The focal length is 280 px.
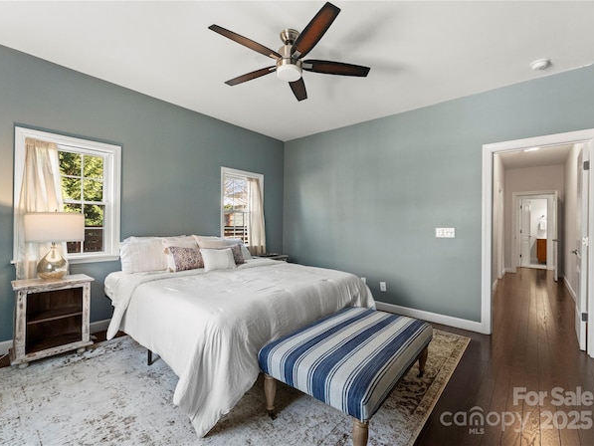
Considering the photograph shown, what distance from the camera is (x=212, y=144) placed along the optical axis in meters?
4.28

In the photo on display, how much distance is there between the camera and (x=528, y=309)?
163 inches

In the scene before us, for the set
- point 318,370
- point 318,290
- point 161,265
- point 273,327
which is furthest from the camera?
point 161,265

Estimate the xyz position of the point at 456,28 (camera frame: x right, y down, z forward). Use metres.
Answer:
(1.27, -1.56, 2.25)

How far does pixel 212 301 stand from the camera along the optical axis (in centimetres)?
201

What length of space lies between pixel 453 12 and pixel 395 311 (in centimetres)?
339

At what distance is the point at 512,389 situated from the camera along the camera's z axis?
2.16 meters

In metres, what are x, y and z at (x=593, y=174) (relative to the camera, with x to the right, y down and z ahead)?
(2.81, -0.46, 2.66)

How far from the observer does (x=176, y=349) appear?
189cm

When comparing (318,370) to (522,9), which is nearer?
(318,370)

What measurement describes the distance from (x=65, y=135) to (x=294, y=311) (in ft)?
9.86

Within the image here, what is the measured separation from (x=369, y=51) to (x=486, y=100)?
171 cm

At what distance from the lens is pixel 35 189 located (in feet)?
9.07

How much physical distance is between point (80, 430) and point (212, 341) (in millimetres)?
944

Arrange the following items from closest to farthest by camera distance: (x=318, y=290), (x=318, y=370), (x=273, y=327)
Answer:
(x=318, y=370) < (x=273, y=327) < (x=318, y=290)

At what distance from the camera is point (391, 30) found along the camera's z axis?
2282mm

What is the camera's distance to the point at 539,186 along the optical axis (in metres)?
7.07

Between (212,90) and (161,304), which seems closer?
(161,304)

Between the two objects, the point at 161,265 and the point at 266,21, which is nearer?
the point at 266,21

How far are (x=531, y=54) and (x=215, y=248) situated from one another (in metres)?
3.78

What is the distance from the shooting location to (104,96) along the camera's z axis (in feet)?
10.6

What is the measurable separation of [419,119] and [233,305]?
3419 mm

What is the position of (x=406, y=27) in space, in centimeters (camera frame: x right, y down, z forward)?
(88, -156, 225)
